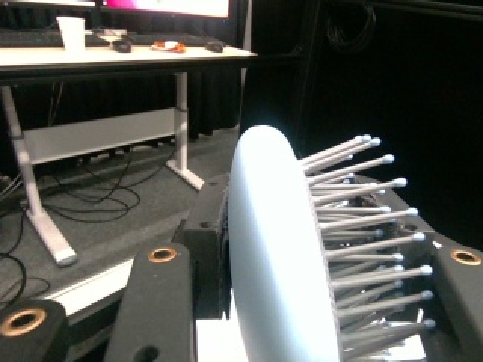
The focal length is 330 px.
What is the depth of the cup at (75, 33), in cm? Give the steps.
Actual size ≈ 7.4 cm
Opposite edges: (60, 36), (85, 32)
Size in pixels = √((85 − 60)² + (36 − 32)²) = 25 px
Depth = focal length × actual size / size in pixels = 330 × 7.4 / 25 = 97.7 cm
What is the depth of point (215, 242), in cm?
7.8
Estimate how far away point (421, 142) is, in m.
1.254
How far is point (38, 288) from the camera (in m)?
1.147
